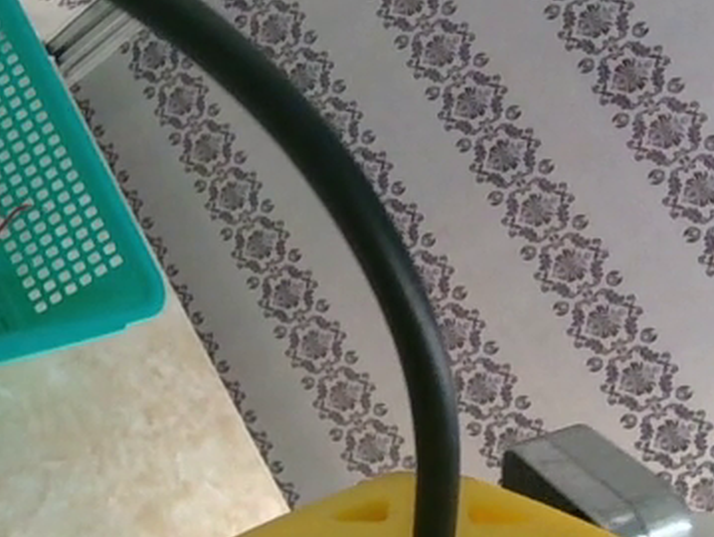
What's the depth of the point at column 321, row 223 in this frame? Measure in inches.
=> 31.5
Does the point at column 561, row 528 appear deeper in the image than the point at column 70, row 327? Yes or no?
=> no
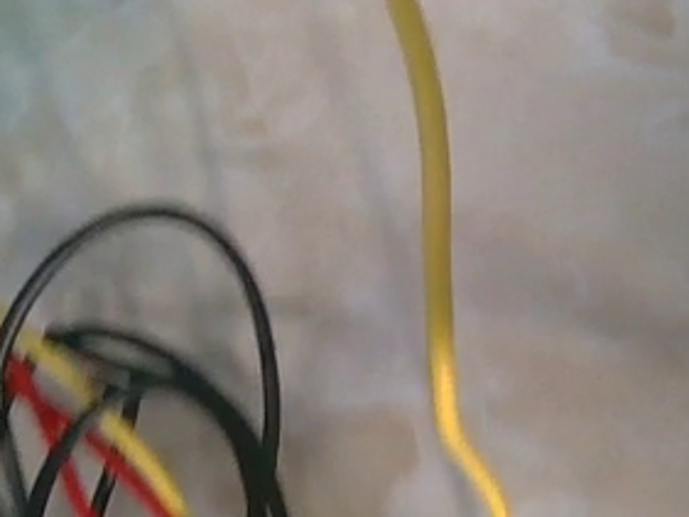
What's the depth of the point at column 77, row 158 in this frame? Measure in inches.
=> 9.1
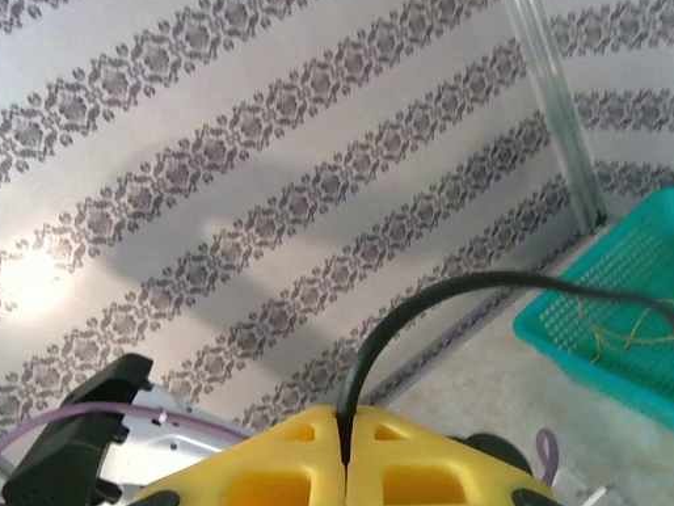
What's the depth of the point at column 306, row 437 in this frame? Measure in inches.
=> 3.2
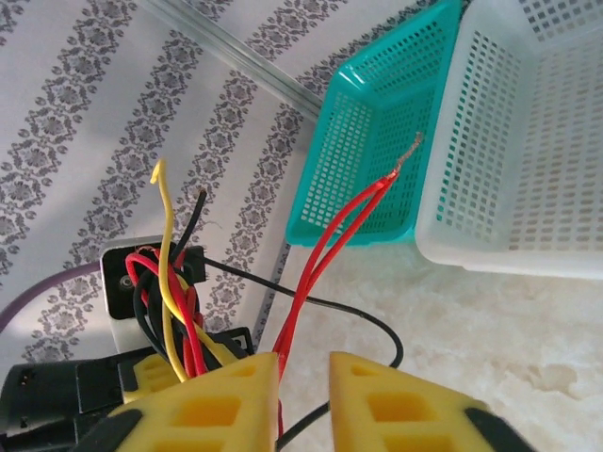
What's the depth of the point at column 564, row 427 in this frame? Measure in inches.
=> 12.4
